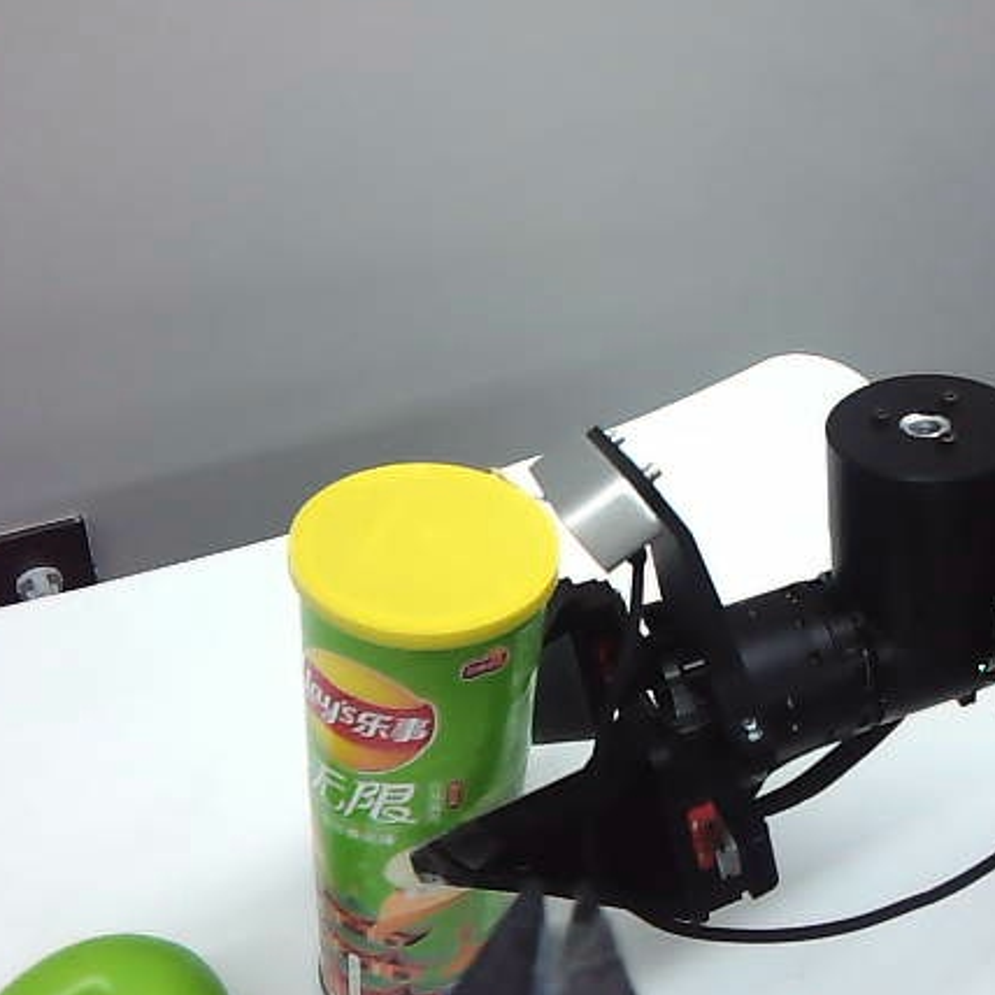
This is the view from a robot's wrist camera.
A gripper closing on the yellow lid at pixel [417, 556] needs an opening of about 6.9 cm.
